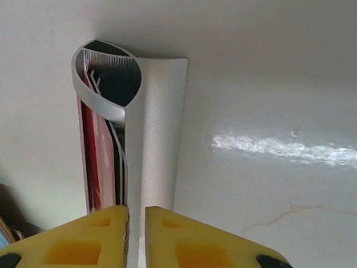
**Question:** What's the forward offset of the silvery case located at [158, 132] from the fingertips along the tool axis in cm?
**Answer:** 4.4

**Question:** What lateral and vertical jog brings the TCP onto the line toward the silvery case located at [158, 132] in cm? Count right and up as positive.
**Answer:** (+0.9, +0.4)

